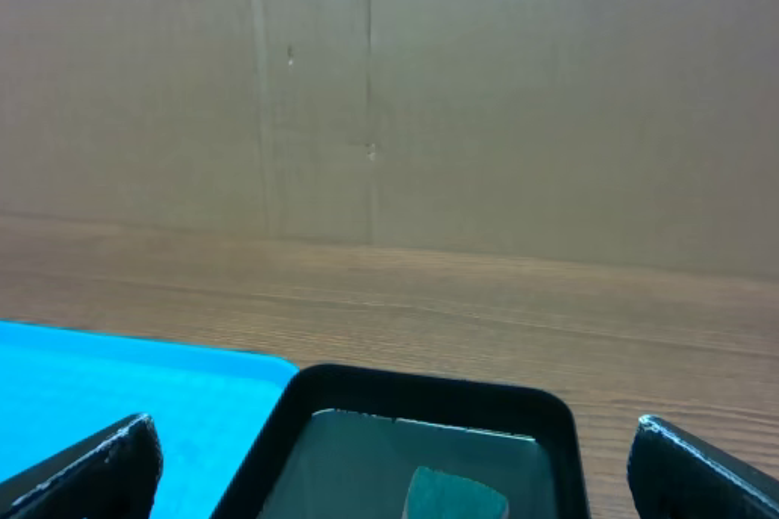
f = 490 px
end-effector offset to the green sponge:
Right by 1.3 in, then down by 6.1 in, then forward by 4.3 in.
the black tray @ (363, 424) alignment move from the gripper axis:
Left by 0.8 in, then down by 7.1 in.
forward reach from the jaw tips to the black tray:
7.8 in.
